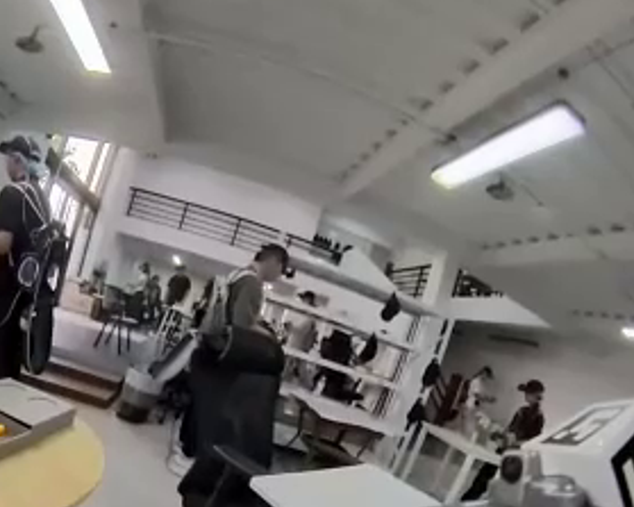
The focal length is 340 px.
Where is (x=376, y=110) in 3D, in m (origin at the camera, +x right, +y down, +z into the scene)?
(0.464, -1.057, 2.765)

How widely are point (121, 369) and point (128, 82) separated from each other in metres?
2.84

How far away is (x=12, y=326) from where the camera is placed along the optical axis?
130.1cm

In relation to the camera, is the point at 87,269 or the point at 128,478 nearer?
the point at 128,478

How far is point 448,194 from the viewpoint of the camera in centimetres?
344.7

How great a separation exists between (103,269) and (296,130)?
555.2 cm

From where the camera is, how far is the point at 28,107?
3117mm

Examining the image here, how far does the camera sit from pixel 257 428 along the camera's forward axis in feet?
4.22

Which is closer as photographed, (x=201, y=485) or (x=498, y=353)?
(x=201, y=485)

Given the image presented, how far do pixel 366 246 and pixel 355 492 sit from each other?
29.568 ft

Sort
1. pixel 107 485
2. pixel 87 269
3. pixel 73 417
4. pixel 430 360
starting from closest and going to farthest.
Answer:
pixel 73 417
pixel 107 485
pixel 430 360
pixel 87 269

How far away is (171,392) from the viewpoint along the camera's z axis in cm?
285.5

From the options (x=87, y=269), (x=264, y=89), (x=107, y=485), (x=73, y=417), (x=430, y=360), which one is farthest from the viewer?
(x=87, y=269)

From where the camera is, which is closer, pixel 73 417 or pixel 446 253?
pixel 73 417

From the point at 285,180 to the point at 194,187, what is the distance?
15.135 feet

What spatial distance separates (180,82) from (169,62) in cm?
25.2

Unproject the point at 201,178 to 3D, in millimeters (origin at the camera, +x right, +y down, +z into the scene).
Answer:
(-2478, -1790, 7781)

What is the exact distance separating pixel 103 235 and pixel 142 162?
191.3cm

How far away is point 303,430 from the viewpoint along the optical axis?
8.837 ft

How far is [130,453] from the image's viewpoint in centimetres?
177.3

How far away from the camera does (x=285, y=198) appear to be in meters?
8.45

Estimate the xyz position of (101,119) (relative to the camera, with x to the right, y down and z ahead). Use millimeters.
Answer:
(-2135, -1616, 3336)

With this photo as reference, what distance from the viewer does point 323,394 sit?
3.37 m
